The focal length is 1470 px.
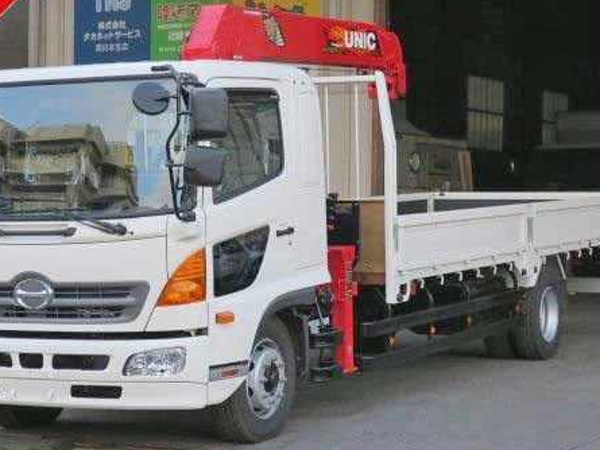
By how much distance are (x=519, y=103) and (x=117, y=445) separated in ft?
81.8

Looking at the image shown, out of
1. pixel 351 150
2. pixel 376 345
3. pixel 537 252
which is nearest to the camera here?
pixel 376 345

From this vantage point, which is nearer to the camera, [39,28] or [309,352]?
[309,352]

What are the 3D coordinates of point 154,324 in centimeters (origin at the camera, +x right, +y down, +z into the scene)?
(-98, 67, 989)

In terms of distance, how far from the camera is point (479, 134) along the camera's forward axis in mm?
33076

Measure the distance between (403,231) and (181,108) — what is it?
286 centimetres

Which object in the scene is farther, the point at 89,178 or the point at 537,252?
the point at 537,252

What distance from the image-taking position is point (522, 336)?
601 inches

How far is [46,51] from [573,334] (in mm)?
9697

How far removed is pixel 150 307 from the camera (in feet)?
32.4

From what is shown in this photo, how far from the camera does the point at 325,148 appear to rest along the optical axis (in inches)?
514

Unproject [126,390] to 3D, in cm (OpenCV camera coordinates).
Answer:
(-118, 112, 993)

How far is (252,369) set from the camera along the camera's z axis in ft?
34.9

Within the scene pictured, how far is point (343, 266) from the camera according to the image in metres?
11.8

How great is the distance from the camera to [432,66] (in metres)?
30.9

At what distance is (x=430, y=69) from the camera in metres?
30.9

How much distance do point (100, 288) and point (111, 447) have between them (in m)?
1.67

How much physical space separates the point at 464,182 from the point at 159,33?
24.6 ft

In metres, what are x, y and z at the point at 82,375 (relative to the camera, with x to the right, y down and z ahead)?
(-1.47, 1.02, 9.94)

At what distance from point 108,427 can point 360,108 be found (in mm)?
8846

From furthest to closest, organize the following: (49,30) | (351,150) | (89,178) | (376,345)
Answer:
(49,30) → (351,150) → (376,345) → (89,178)

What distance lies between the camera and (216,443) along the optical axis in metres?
11.0

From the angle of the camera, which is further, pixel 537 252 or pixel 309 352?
pixel 537 252
